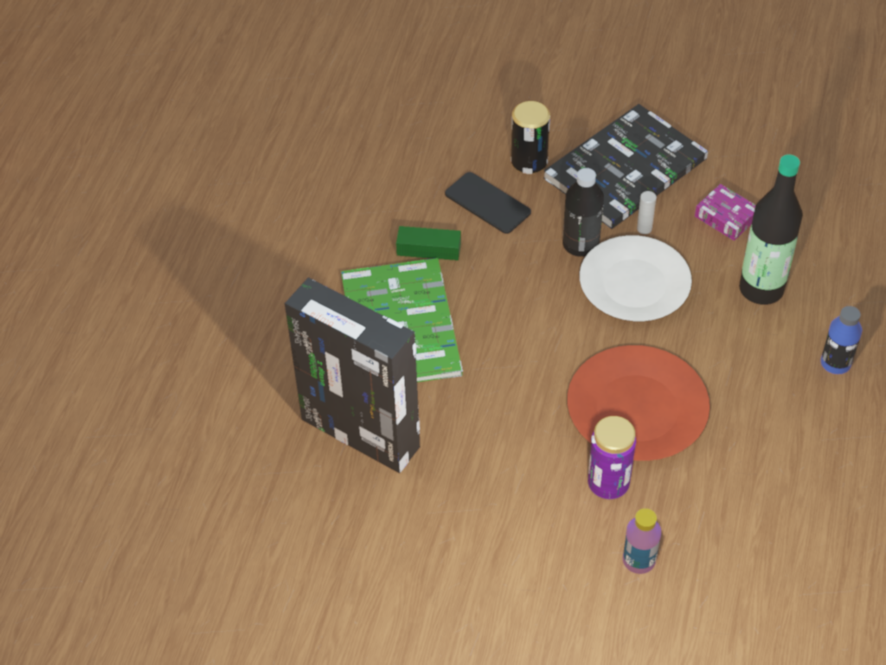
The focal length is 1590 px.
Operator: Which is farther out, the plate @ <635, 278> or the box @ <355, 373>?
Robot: the plate
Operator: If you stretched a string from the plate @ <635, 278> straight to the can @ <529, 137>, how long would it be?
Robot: about 0.31 m
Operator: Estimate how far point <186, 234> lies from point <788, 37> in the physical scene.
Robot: about 1.21 m
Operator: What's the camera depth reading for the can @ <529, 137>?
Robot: about 2.76 m
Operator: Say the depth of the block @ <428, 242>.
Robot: about 2.69 m
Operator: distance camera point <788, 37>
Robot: about 3.05 m
